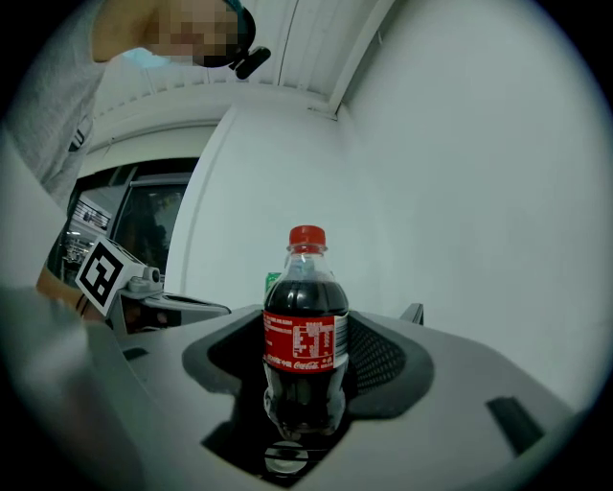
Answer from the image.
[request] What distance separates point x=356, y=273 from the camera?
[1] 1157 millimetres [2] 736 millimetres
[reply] 2
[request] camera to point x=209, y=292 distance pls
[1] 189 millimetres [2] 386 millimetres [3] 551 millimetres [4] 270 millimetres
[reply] 3
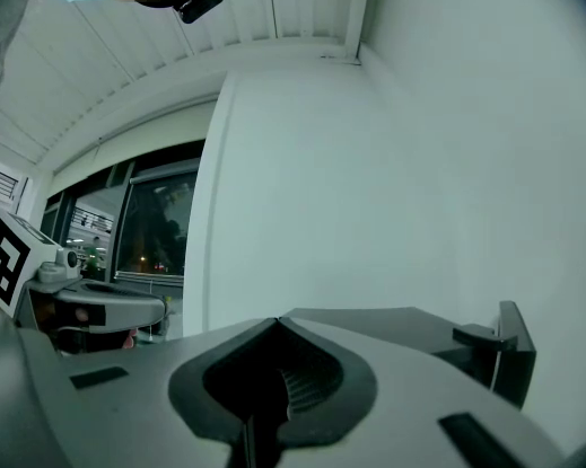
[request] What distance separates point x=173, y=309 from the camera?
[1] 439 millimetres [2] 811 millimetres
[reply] 2
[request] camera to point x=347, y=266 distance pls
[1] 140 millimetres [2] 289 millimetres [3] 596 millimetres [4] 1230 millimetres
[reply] 3
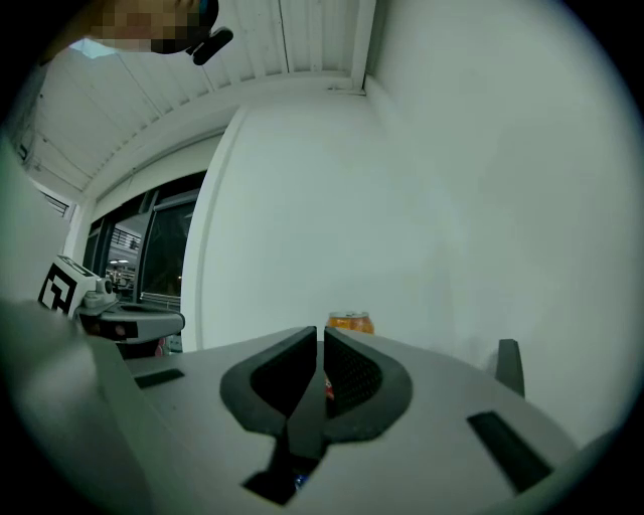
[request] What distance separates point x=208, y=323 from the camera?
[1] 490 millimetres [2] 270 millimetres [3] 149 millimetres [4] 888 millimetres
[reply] 1
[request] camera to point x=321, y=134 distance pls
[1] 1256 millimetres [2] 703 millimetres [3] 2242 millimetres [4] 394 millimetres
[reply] 2
